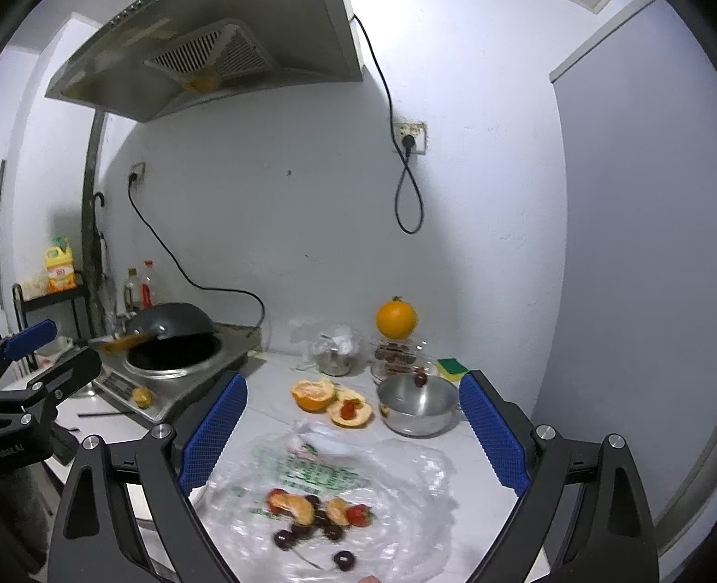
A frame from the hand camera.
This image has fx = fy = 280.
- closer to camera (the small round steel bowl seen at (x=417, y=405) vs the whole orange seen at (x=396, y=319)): The small round steel bowl.
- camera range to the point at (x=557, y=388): 0.48 metres.
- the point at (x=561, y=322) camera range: 0.51 metres.
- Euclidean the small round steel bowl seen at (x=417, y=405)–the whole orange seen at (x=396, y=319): 0.20 metres.
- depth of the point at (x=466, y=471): 0.39 metres.
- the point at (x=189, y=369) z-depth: 0.51 metres.
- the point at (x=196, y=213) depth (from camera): 0.80 metres.
